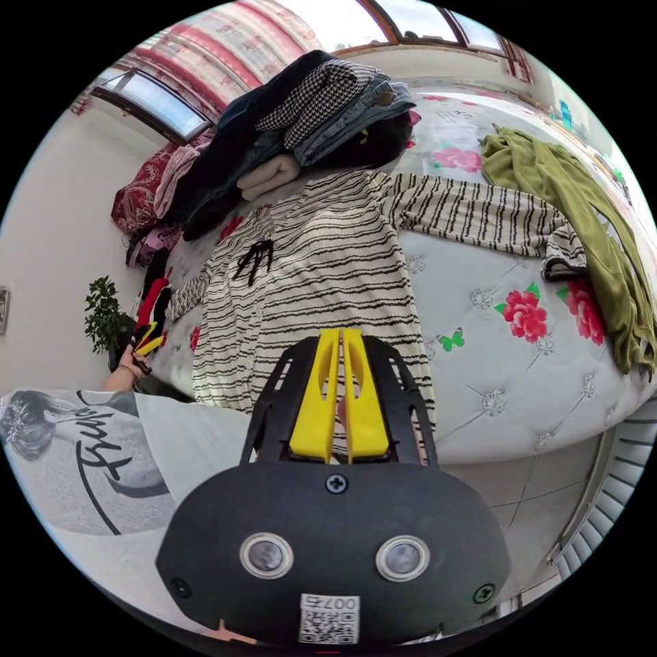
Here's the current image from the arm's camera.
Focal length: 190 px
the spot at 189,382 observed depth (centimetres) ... 42.3
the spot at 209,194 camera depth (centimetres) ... 51.2
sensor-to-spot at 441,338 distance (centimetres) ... 21.6
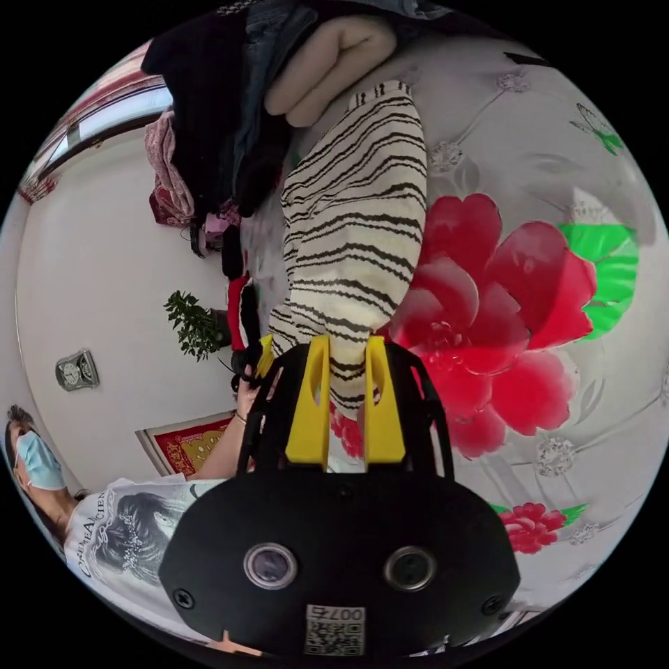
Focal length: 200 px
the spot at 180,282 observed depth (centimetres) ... 101.6
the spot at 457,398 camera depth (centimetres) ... 11.6
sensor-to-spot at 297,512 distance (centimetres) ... 3.9
